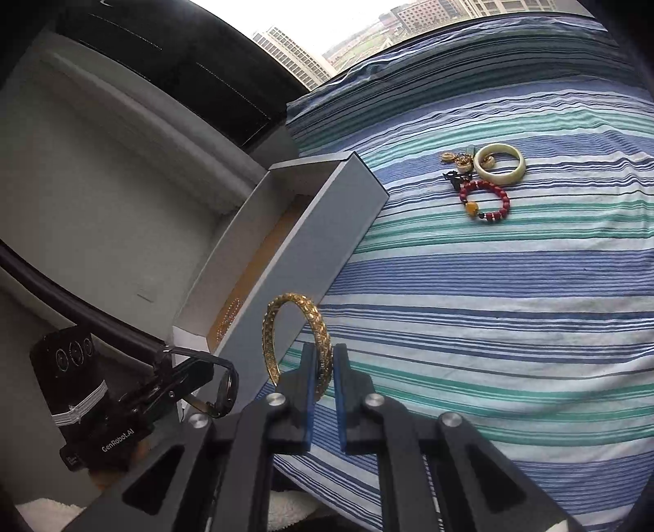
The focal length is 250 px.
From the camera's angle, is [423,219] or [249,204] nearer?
[423,219]

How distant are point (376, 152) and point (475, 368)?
45.1 centimetres

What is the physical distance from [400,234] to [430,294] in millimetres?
107

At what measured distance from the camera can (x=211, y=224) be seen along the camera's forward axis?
1.109 m

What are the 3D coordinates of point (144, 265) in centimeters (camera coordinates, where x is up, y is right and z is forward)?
(7.9, -78.3, 89.4)

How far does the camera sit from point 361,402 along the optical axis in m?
0.079

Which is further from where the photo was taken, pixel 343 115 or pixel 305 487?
pixel 343 115

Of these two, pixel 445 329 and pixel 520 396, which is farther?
pixel 445 329

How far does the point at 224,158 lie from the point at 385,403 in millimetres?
967

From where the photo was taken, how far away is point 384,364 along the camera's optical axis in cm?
26.2

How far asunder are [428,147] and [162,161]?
3.222 ft

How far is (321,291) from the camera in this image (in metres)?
0.372

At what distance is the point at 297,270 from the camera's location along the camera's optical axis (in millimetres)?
336

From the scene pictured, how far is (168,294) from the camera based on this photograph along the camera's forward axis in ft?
3.200

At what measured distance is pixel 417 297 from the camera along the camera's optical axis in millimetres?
273

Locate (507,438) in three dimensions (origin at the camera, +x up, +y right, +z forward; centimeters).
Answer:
(-13.2, 15.7, 14.0)

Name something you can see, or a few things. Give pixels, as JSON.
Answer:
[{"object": "cream bangle", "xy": [500, 163]}, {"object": "red bead bracelet", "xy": [486, 201]}, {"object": "gold bangle", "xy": [296, 335]}]

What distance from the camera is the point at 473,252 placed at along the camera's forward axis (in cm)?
24.5
